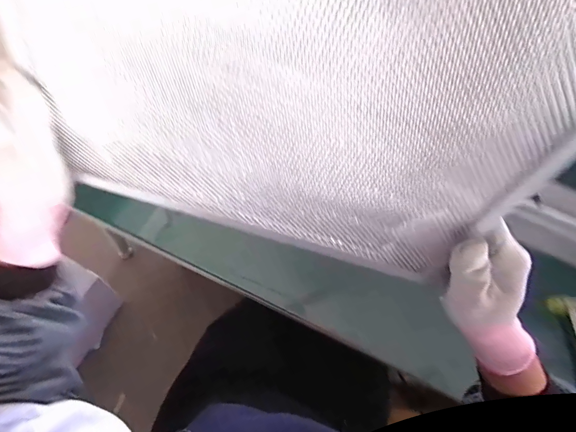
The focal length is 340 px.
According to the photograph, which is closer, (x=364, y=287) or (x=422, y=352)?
(x=422, y=352)

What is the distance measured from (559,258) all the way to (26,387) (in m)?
0.80

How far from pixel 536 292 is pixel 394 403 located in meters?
0.31

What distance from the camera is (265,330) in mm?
616

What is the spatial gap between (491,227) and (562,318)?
1.582 ft

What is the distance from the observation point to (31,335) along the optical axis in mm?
256

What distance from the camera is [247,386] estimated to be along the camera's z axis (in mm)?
577

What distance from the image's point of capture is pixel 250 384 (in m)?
0.58

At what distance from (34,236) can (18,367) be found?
112 millimetres

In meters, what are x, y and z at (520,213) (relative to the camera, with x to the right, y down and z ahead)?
(0.413, -0.005, 0.661)

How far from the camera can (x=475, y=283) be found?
0.860ft

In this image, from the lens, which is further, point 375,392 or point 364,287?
point 364,287

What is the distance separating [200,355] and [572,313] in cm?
61.4

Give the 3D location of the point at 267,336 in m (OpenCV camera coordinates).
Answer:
(-0.041, 0.218, 0.612)

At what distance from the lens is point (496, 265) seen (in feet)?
0.87

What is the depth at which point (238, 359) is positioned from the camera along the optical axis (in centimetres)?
59.3

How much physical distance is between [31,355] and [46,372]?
0.04 meters

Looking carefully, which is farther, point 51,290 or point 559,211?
point 559,211

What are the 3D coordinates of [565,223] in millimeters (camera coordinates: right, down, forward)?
(489, 13, 664)

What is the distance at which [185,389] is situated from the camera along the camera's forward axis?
1.813 ft

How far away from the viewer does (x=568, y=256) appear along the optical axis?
2.158 ft

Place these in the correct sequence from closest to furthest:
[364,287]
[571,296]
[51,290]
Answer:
[51,290], [571,296], [364,287]

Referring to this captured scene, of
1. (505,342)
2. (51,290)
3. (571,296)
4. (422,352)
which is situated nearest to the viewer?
(51,290)
